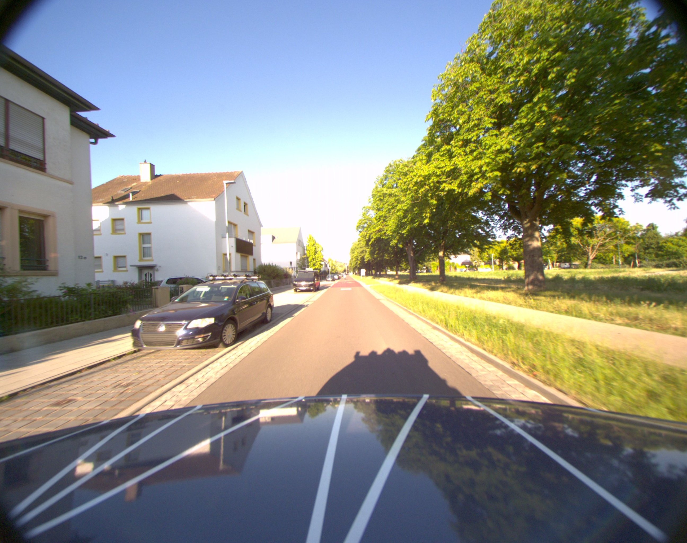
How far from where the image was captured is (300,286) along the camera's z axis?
20.8 m

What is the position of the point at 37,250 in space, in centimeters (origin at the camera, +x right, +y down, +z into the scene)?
(-920, -70, 722)

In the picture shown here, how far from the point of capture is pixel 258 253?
27.1 metres

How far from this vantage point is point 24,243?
25.1 feet

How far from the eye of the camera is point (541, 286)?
1005cm

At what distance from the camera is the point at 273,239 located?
48.0 m

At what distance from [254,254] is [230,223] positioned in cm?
538

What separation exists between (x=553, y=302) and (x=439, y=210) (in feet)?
37.7

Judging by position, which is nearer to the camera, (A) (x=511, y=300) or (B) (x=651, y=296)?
(B) (x=651, y=296)

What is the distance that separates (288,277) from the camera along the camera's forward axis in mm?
30063

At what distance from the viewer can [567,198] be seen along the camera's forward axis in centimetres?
1057

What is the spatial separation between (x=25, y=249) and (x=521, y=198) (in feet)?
56.6

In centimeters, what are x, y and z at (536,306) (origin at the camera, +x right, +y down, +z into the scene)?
(579, 98, 731)

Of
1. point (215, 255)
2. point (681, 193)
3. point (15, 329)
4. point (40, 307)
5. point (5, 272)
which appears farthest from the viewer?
point (215, 255)

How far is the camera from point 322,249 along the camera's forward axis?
56880 millimetres

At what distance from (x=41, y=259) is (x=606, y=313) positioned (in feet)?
51.3

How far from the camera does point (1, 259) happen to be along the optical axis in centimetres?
638

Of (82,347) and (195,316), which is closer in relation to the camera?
(195,316)

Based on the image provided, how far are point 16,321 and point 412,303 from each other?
10.8m

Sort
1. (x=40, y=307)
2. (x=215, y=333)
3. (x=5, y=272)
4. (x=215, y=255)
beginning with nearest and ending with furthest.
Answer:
1. (x=215, y=333)
2. (x=40, y=307)
3. (x=5, y=272)
4. (x=215, y=255)

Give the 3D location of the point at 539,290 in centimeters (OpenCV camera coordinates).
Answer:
(754, 64, 934)

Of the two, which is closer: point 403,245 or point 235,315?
point 235,315

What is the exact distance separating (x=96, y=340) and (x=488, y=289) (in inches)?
560
